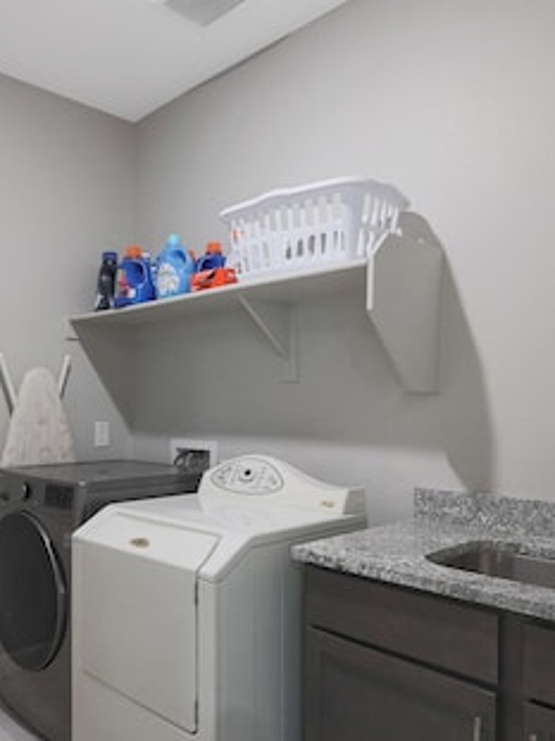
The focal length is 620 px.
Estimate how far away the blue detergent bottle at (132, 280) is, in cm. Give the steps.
Edge pixels: (134, 245), (134, 304)
Actual span ≈ 25.4 cm
Span in the image = 304 - 245 = 59 px
Depth = focal length × actual span / span in the image = 620 × 25.4 / 59 = 266.9 cm
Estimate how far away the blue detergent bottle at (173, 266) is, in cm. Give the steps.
Edge pixels: (173, 234), (173, 297)
Actual span ≈ 25.2 cm
Span in the image = 297 - 234 = 63 px
Depth = focal length × actual span / span in the image = 620 × 25.2 / 63 = 248.0 cm
